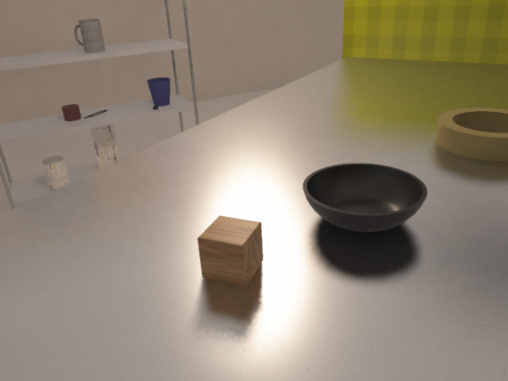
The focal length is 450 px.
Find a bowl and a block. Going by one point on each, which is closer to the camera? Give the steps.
Bowl: pixel (364, 195), depth ~ 37.1 cm
Block: pixel (231, 250), depth ~ 27.0 cm
Comparison: 27.0 < 37.1
Closer: block
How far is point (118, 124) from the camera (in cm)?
323.4
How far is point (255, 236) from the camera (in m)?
0.285
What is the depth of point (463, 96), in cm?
65.2
